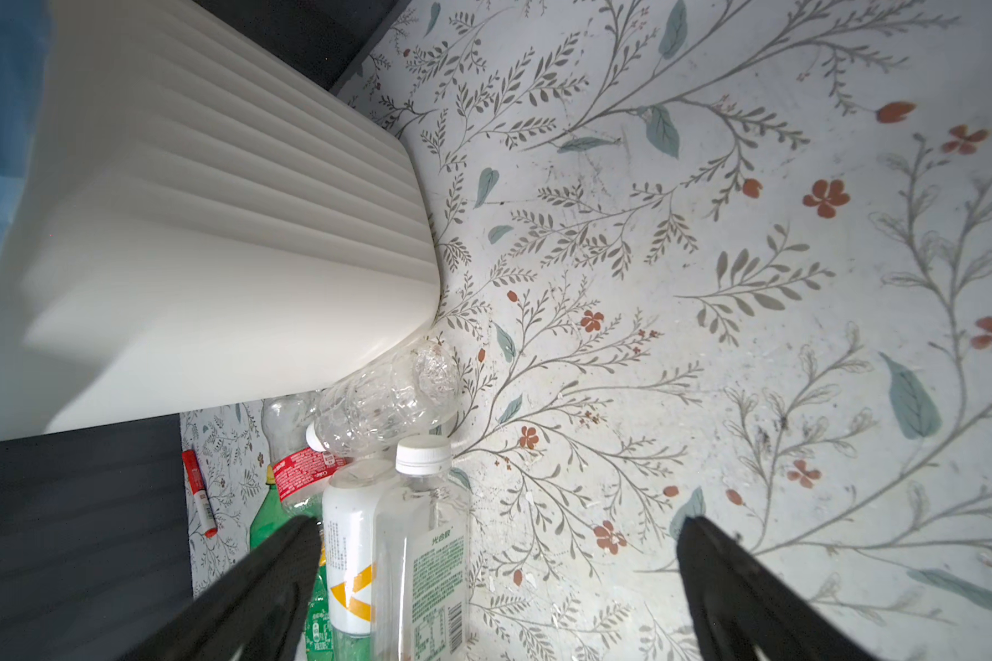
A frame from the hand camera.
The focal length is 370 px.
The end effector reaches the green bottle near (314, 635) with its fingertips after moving 17 cm left, 30 cm down and 12 cm forward.
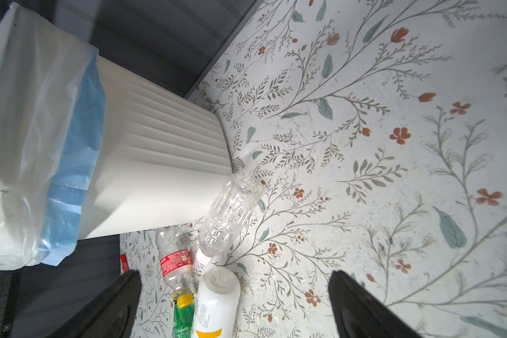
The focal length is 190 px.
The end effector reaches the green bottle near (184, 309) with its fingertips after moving 10 cm left, 31 cm down and 16 cm forward.
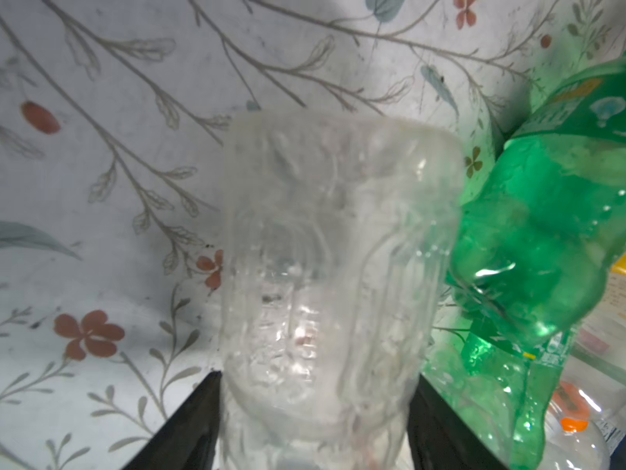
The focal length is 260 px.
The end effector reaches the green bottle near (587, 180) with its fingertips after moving 10 cm right, 6 cm up and 3 cm forward.
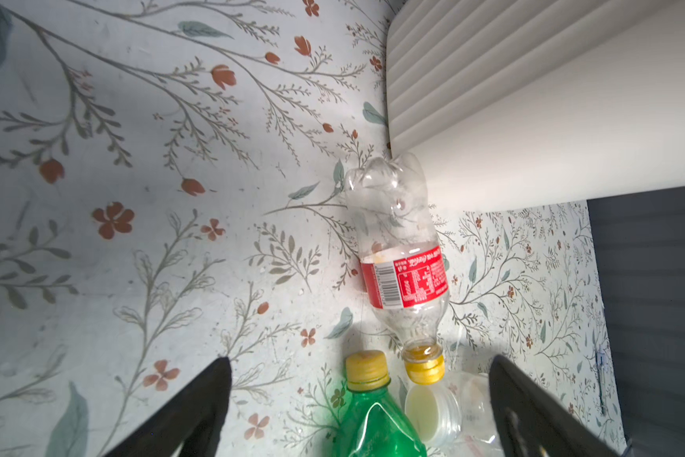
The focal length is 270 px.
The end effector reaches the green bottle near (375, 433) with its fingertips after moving 1 cm right, 11 cm down and 4 cm forward.
